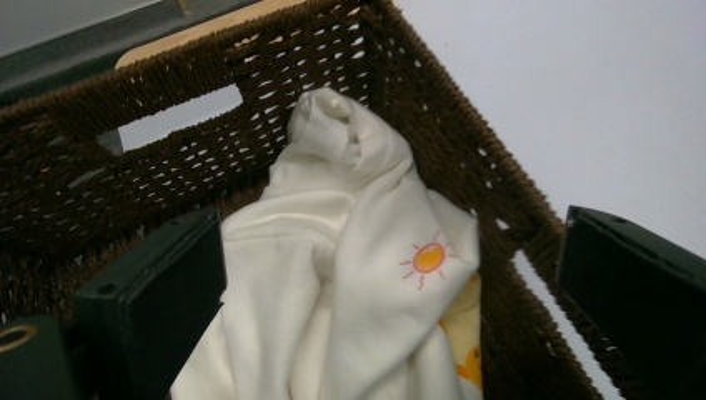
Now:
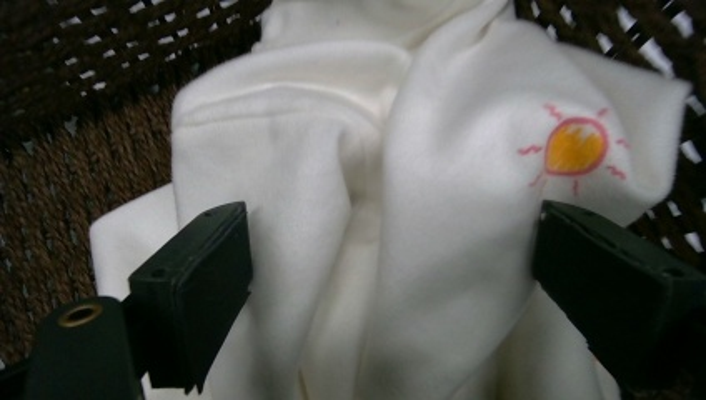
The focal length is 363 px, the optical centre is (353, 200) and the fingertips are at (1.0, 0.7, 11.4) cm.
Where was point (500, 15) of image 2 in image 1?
[407, 174]
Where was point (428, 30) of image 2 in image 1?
[365, 183]
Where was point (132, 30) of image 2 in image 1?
[190, 176]
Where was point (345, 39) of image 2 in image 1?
[318, 189]
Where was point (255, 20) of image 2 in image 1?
[266, 167]
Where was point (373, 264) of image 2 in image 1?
[330, 321]
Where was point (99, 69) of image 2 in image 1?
[165, 197]
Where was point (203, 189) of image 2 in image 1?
[236, 276]
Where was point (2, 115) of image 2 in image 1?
[102, 227]
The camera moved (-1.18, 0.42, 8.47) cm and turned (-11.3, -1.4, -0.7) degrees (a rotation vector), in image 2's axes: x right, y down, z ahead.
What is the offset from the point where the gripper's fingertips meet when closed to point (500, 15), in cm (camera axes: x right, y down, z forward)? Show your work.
In image 1: (407, 174)
Lens distortion: small
Corrected for the turn = (407, 174) rotated by (11.3, 1.4, 0.7) degrees = (419, 101)
Disparity in y = 101 − 15 = 86 px
Pixels from centre = 101 − 200 = -99 px
Depth = (focal length × move down − pixels from centre × move ahead) / disparity = (363 × 0.42 − (-99) × 8.47) / 86 = (152.46 − (-838.53)) / 86 = 990.99 / 86 = 11.5 cm
Right of the camera = (x − centre x) × depth / focal length = (500 − 353) × 11.5 / 363 = 4.7 cm
Down from the camera = (y − centre y) × depth / focal length = (15 − 200) × 11.5 / 363 = -5.9 cm
Offset = (right, down, depth) − fingertips = (4.7, -5.9, 11.5) − (1.0, 0.7, 11.4) = (3.7, -6.6, 0.1) cm
Between the fingers? no
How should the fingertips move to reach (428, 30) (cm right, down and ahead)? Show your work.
In image 1: (365, 183)
Lens distortion: small
Corrected for the turn = (365, 183) rotated by (11.3, 1.4, 0.7) degrees = (375, 110)
Disparity in y = 110 − 30 = 80 px
Pixels from centre = 110 − 200 = -90 px
Depth = (focal length × move down − pixels from centre × move ahead) / disparity = (363 × 0.42 − (-90) × 8.47) / 80 = (152.46 − (-762.3)) / 80 = 914.76 / 80 = 11.4 cm
Right of the camera = (x − centre x) × depth / focal length = (428 − 353) × 11.4 / 363 = 2.4 cm
Down from the camera = (y − centre y) × depth / focal length = (30 − 200) × 11.4 / 363 = -5.3 cm
Offset = (right, down, depth) − fingertips = (2.4, -5.3, 11.4) − (1.0, 0.7, 11.4) = (1.4, -6.0, 0.0) cm
Between the fingers? no
